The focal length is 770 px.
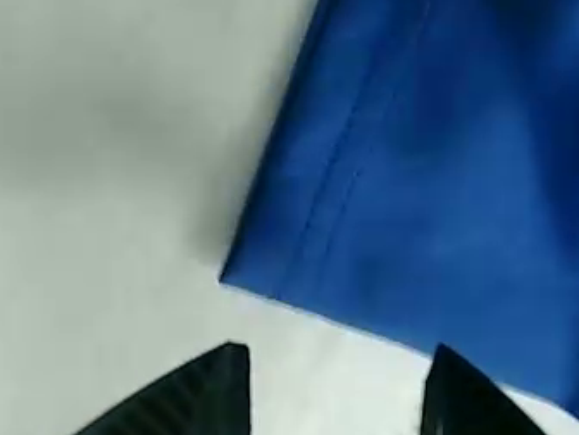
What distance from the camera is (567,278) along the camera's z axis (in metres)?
0.16

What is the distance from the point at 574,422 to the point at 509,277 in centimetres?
4.2

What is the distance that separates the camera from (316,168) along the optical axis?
159 mm

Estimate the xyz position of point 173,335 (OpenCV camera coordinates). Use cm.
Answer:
(-2.6, 2.7, 17.3)

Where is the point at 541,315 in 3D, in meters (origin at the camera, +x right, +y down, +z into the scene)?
(0.055, 0.021, 0.168)

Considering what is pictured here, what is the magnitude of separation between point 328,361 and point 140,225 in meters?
0.05

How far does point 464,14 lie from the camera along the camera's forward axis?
0.490ft

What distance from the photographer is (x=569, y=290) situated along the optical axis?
165 mm

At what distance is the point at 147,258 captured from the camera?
0.17m

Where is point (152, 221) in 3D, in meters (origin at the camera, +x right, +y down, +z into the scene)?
(-0.029, 0.001, 0.165)

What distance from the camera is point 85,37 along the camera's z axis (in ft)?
0.51

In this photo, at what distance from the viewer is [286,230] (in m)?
0.16

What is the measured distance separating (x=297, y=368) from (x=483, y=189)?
0.06 m

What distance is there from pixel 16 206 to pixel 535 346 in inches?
4.57

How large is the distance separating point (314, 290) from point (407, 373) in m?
0.03

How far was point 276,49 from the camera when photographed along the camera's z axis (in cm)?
15.4

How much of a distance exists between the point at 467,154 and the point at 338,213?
29 millimetres

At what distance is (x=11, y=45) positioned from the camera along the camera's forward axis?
15.5cm
